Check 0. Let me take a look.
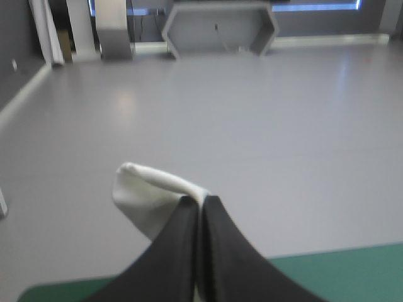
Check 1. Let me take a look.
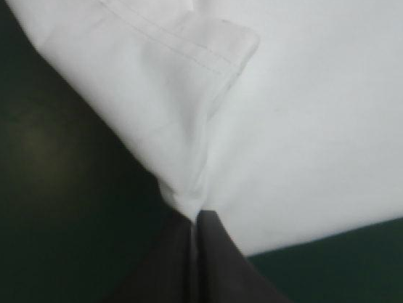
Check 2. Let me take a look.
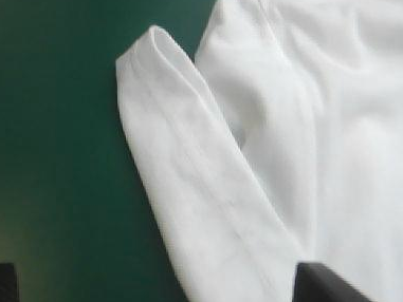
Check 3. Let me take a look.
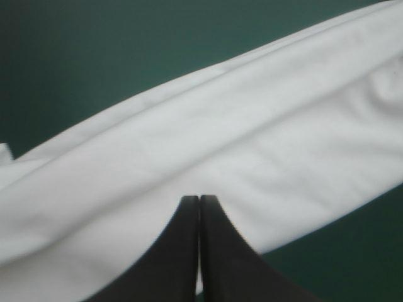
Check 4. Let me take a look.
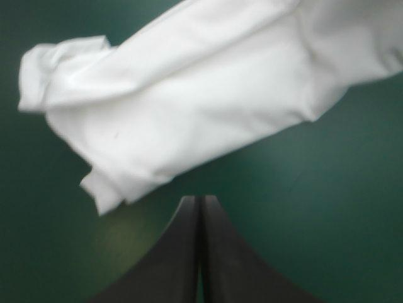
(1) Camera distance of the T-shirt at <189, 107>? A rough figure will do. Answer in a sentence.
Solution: The distance between the lens and the T-shirt at <189, 107> is 0.28 m.
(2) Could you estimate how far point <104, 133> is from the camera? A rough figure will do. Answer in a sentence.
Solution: The camera depth at point <104, 133> is 0.29 m.
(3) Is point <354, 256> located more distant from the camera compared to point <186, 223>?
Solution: Yes.
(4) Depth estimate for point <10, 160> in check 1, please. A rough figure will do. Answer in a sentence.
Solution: Looking through the camera, point <10, 160> in check 1 is about 0.19 m away.
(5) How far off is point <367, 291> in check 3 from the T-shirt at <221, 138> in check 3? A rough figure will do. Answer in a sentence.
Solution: The direct distance between the T-shirt at <221, 138> in check 3 and point <367, 291> in check 3 works out to 0.18 m.
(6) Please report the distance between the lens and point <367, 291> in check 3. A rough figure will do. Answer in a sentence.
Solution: The range from the camera to point <367, 291> in check 3 is 0.26 m.
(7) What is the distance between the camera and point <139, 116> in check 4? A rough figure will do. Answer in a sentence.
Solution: Measured from the camera, point <139, 116> in check 4 is 0.29 m away.
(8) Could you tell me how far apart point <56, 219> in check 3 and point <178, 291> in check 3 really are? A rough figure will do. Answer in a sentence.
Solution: Point <178, 291> in check 3 lies at a distance from point <56, 219> in check 3 of about 0.17 m.
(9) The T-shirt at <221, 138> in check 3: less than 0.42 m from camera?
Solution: Yes.
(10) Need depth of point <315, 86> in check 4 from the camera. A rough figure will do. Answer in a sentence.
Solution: The distance between the lens and point <315, 86> in check 4 is 0.27 m.
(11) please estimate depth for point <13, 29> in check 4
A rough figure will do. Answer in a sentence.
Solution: The image puts point <13, 29> in check 4 at a depth of 0.30 m.
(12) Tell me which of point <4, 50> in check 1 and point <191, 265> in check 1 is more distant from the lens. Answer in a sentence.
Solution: Looking at point <4, 50> in check 1 and point <191, 265> in check 1, the one further back is point <4, 50> in check 1.
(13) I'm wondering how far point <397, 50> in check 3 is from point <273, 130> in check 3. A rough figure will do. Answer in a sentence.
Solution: A string stretched from point <273, 130> in check 3 to point <397, 50> in check 3 would measure 0.13 m.
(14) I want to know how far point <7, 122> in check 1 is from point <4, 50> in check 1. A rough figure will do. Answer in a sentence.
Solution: The segment joining point <7, 122> in check 1 and point <4, 50> in check 1 has a length of 0.04 m.
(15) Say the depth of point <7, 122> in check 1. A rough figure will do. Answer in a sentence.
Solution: Along the camera's viewing axis, point <7, 122> in check 1 is 0.18 m out.
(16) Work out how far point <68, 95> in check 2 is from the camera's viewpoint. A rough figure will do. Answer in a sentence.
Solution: From where the picture was taken, point <68, 95> in check 2 is about 0.28 m away.
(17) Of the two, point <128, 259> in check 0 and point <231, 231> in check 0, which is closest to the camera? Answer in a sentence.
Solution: Measured from the camera, the closer of point <128, 259> in check 0 and point <231, 231> in check 0 is point <231, 231> in check 0.
